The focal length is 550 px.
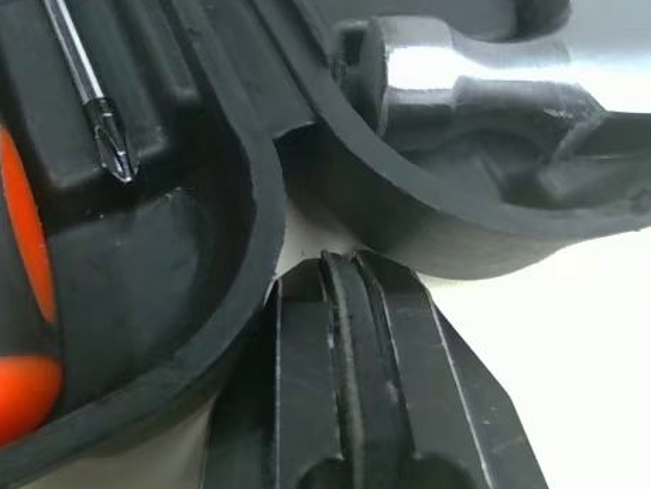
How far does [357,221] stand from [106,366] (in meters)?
0.050

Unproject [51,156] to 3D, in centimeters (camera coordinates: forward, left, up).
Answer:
(8.8, 4.5, 1.4)

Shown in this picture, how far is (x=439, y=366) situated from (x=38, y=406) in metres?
0.051

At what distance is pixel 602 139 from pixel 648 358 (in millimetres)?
42

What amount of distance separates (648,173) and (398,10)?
5.4 centimetres

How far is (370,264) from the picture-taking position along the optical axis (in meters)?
0.085

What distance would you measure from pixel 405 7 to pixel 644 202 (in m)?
0.057

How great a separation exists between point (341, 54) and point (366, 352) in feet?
0.165

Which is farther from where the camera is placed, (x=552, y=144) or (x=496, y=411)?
(x=552, y=144)

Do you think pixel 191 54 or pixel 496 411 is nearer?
pixel 496 411

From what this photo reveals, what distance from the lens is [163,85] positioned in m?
0.090

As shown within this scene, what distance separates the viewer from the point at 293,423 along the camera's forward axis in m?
0.059

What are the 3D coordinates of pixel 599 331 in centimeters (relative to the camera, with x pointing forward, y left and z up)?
(10.5, -5.1, -1.6)

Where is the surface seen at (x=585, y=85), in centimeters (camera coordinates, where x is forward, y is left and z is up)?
(8.8, -4.1, 2.5)

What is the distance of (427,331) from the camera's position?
0.070 metres

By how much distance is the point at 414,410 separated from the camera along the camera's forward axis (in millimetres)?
60

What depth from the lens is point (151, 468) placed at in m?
0.094

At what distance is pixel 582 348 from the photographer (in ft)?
0.338

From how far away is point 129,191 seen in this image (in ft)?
0.303

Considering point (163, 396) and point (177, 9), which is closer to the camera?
point (163, 396)

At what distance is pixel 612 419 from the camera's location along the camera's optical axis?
0.321ft
